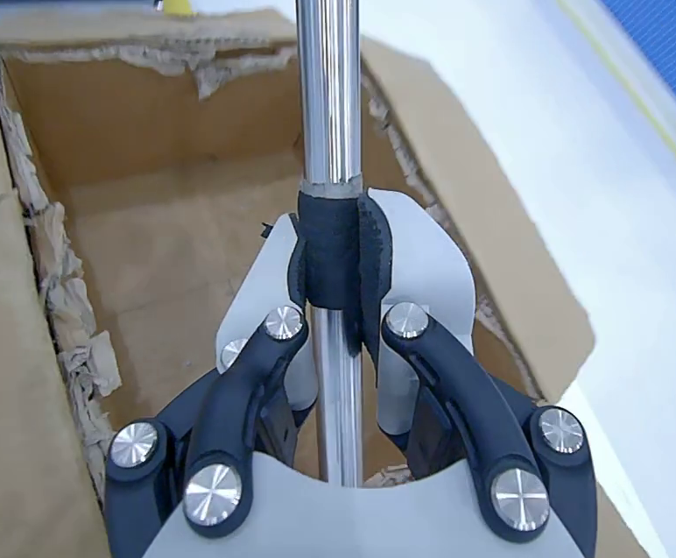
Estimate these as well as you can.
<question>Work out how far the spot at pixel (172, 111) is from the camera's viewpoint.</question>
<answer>Around 30.4 cm.</answer>
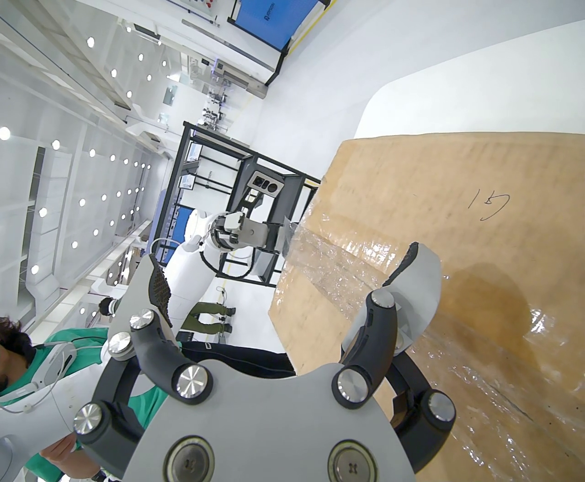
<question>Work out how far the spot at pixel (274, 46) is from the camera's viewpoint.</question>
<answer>Around 399.1 cm.</answer>
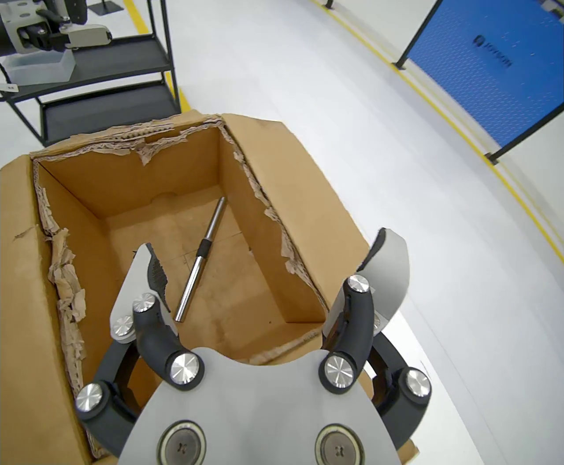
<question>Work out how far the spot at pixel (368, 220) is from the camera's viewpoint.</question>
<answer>Around 132.9 cm.</answer>
